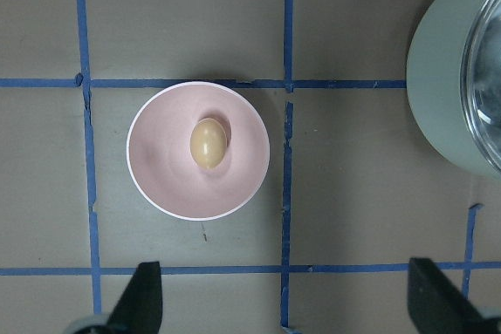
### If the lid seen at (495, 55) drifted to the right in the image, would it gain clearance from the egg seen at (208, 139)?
Yes.

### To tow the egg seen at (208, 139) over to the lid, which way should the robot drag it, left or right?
Right.

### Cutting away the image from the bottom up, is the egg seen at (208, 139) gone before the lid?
Yes.

